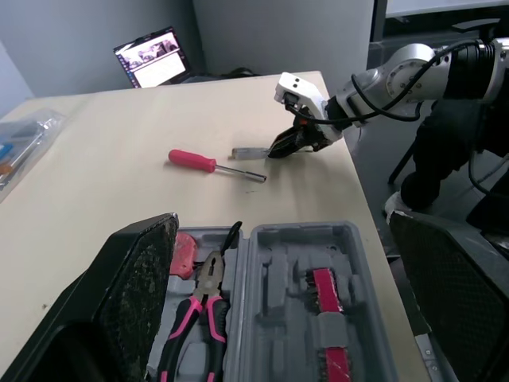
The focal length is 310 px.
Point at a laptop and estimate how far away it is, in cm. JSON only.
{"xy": [156, 56], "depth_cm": 103.4}
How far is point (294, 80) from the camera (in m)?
0.414
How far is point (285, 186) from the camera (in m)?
0.434
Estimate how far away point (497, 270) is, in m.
0.061
